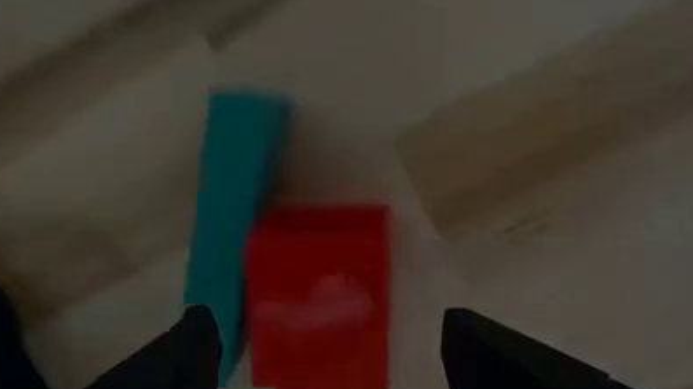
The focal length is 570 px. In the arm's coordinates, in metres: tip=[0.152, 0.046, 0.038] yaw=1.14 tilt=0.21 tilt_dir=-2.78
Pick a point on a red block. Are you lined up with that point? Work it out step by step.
Red block: at (318, 318)
Where the gripper would land: (342, 302)
Error right in the image ≈ -0.005 m
Error up in the image ≈ -0.004 m
Image right, in the arm's axes = (cos(yaw), sin(yaw)) = (cos(1.14), sin(1.14)) = (0.418, 0.909)
Image up, in the arm's axes = (-sin(yaw), cos(yaw)) = (-0.909, 0.418)
Move = error right * image right + error up * image up = -0.005 * (0.418, 0.909) + (-0.004) * (-0.909, 0.418) = (0.002, -0.006) m
New position = tip + move = (0.152, 0.046) + (0.002, -0.006) = (0.154, 0.040) m
Distance to move = sqrt(0.002^2 + (-0.006)^2) = 0.006 m
Lined up (within 0.02 m)? 0.006 < 0.02, so yes
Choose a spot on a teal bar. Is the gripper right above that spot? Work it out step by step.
Teal bar: at (234, 227)
Where the gripper would land: (342, 302)
Error right in the image ≈ -0.025 m
Error up in the image ≈ 0.015 m
Image right, in the arm's axes = (cos(yaw), sin(yaw)) = (cos(1.14), sin(1.14)) = (0.418, 0.909)
Image up, in the arm's axes = (-sin(yaw), cos(yaw)) = (-0.909, 0.418)
Move = error right * image right + error up * image up = -0.025 * (0.418, 0.909) + 0.015 * (-0.909, 0.418) = (-0.024, -0.016) m
New position = tip + move = (0.152, 0.046) + (-0.024, -0.016) = (0.128, 0.030) m
Distance to move = sqrt((-0.024)^2 + (-0.016)^2) = 0.029 m
Lined up (within 0.02 m)? 0.029 >= 0.02, so no
